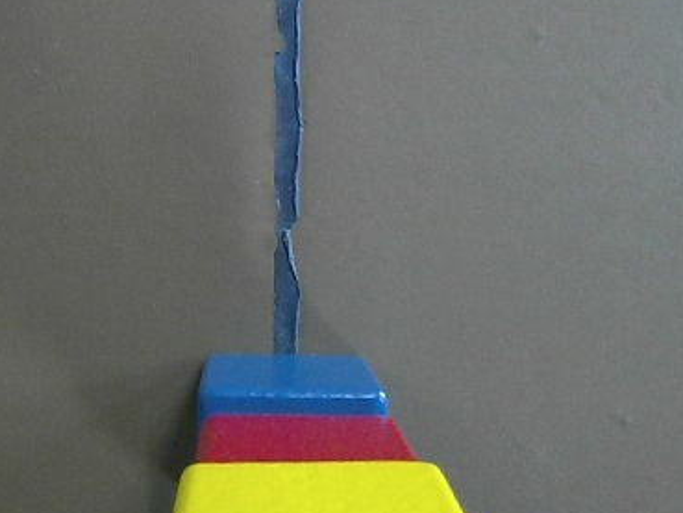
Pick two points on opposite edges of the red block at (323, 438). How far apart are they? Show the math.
True size ≈ 4.8 cm
Endpoints: (200, 438), (402, 438)
Size in pixels = 402 - 200 = 202 px
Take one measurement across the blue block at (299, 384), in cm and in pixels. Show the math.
True size ≈ 4.9 cm
Endpoints: (201, 388), (377, 381)
Size in pixels = √((377 - 201)² + (388 - 381)²) = 176 px
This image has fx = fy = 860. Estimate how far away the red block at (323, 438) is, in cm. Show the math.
Distance = focal length · true size / size in pixels = 860 · 4.8 / 202 = 20.4 cm
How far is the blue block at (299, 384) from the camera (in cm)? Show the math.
Distance = focal length · true size / size in pixels = 860 · 4.9 / 176 = 23.9 cm
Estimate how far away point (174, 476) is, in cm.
27.2
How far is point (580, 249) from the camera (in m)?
0.276
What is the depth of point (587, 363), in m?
0.275
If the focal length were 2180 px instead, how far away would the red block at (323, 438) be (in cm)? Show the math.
Distance = focal length · true size / size in pixels = 2180 · 4.8 / 202 = 51.8 cm
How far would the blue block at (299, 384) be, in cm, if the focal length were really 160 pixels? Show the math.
Distance = focal length · true size / size in pixels = 160 · 4.9 / 176 = 4.5 cm
